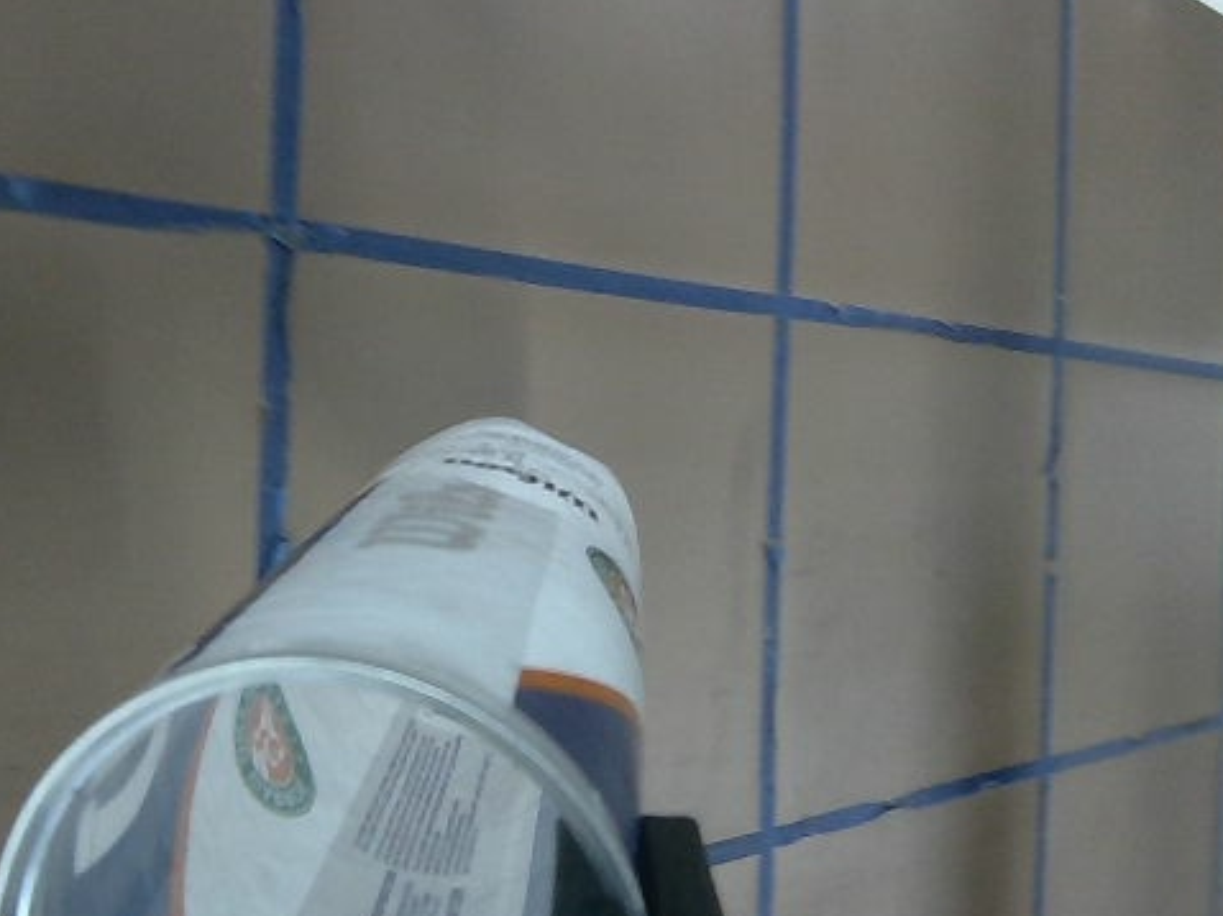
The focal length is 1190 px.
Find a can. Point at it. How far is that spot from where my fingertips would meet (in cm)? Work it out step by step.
Where the fingertips would meet: at (621, 893), depth ≈ 16.0 cm
Can: at (344, 797), depth ≈ 19.9 cm
Forward = object depth - fingertip depth = 19.9 - 16.0 = 3.9 cm
Right of the fingertips ≈ -4.3 cm
Down from the fingertips ≈ -0.2 cm
Distance = √(forward² + right² + down²) = √(3.9² + (-4.3)² + (-0.2)²) = 5.8 cm
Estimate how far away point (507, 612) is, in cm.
16.9
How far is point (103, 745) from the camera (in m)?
0.15
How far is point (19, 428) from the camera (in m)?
0.33
